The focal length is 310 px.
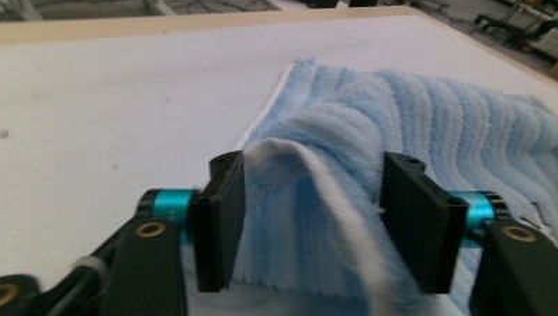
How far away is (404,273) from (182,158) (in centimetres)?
12.7

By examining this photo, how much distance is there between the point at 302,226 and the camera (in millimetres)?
100

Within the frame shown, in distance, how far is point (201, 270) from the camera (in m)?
0.07

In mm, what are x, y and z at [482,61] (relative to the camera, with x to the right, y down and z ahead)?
(261, -124, 385)

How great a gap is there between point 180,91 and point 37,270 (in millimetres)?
132

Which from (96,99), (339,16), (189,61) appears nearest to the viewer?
(96,99)

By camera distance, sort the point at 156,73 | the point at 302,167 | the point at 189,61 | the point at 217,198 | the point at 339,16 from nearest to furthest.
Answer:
1. the point at 217,198
2. the point at 302,167
3. the point at 156,73
4. the point at 189,61
5. the point at 339,16

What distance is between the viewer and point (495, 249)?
61mm

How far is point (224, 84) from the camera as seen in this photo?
0.23 meters

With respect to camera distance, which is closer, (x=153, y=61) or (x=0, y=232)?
(x=0, y=232)

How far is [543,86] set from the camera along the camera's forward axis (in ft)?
1.20

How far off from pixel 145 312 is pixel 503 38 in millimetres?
3594

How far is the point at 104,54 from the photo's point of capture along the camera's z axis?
0.23 m

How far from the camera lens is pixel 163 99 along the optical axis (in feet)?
0.66

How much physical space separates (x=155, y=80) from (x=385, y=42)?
10.57 inches

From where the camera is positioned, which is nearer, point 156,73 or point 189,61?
point 156,73

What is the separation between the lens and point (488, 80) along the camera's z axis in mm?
343

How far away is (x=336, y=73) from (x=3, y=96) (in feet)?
0.72

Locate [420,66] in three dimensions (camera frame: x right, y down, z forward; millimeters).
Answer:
(155, -99, 329)

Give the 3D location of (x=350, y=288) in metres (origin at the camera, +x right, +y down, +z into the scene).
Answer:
(0.026, 0.048, 0.111)

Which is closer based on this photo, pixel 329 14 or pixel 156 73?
pixel 156 73

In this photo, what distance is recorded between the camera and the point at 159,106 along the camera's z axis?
7.73 inches

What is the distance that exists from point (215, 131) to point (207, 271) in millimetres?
129
